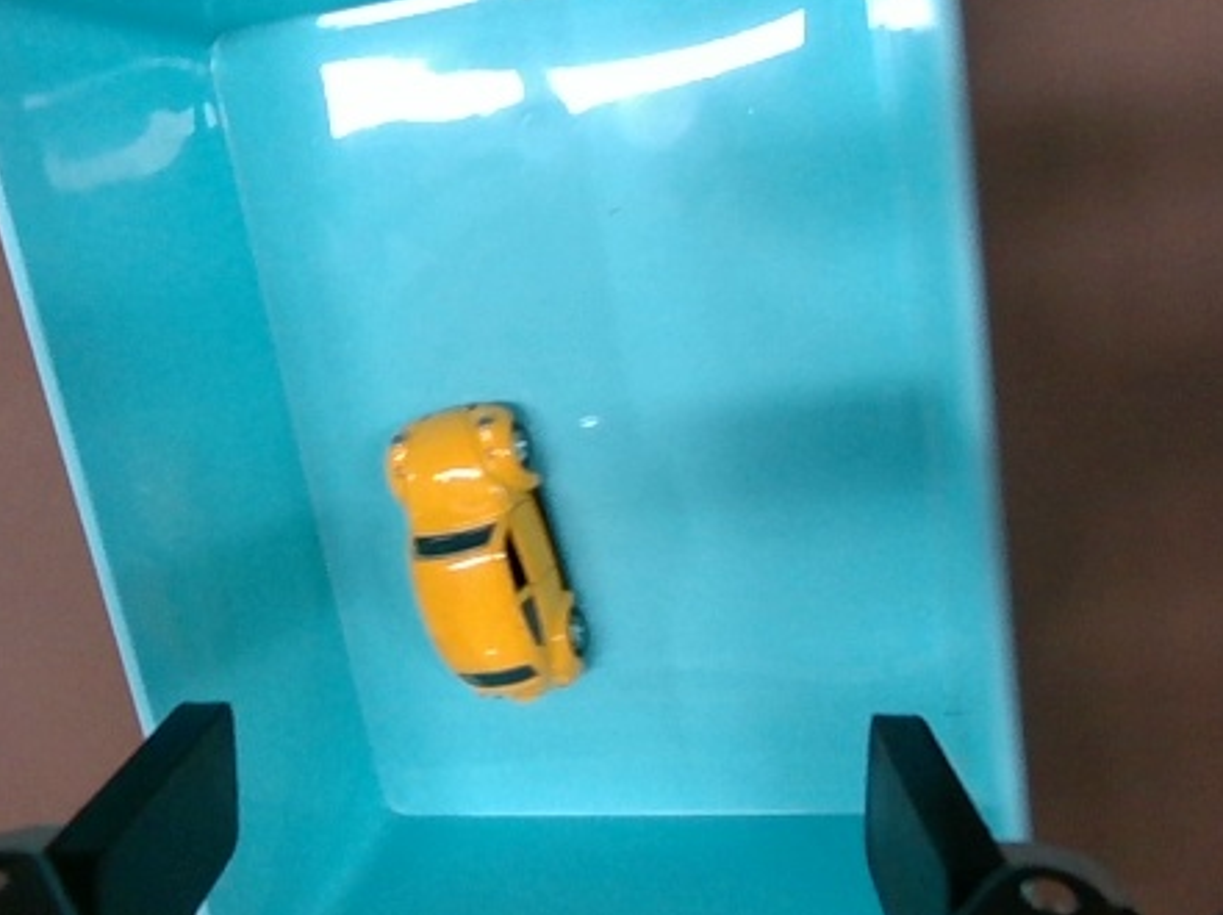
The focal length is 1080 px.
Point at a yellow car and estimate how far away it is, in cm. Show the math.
Pixel: (506, 622)
Edges: (439, 414), (528, 697)
Size in pixels = sqrt((528 - 439)^2 + (697 - 414)^2) = 297 px
Physical size ≈ 10.2 cm
Distance from the camera = focal length * physical size / size in pixels = 1080 * 10.2 / 297 = 37.1 cm
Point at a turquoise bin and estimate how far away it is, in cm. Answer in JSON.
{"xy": [567, 123], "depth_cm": 34.1}
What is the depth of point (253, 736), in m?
0.354
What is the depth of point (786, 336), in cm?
34.2
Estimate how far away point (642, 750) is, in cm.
39.4
